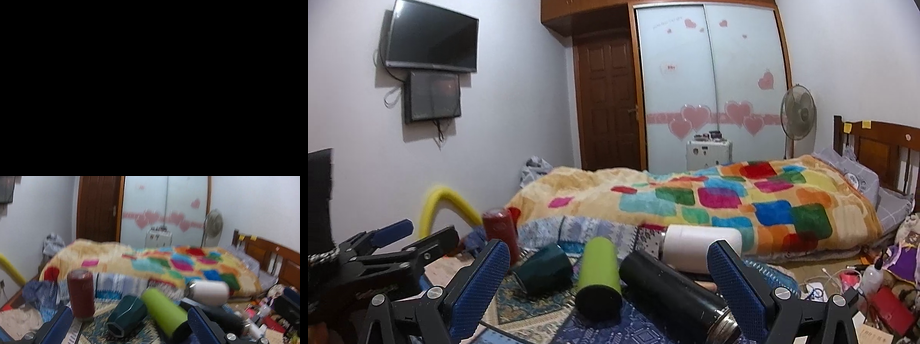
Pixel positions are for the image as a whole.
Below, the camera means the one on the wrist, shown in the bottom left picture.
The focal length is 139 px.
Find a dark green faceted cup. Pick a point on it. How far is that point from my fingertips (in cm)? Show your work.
Where the fingertips would meet: at (130, 303), depth ≈ 13.1 cm
Dark green faceted cup: at (126, 317), depth ≈ 26.9 cm
Forward = object depth - fingertip depth = 26.9 - 13.1 = 13.8 cm
Right of the fingertips ≈ -0.7 cm
Down from the fingertips ≈ 6.8 cm
Total distance = √(forward² + right² + down²) = √(13.8² + (-0.7)² + 6.8²) = 15.4 cm
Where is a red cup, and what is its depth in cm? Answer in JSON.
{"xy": [81, 294], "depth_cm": 28.0}
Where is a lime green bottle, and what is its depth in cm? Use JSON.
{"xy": [167, 316], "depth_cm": 28.0}
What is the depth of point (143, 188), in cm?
192.9
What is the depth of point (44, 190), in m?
1.356
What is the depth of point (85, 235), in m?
2.727
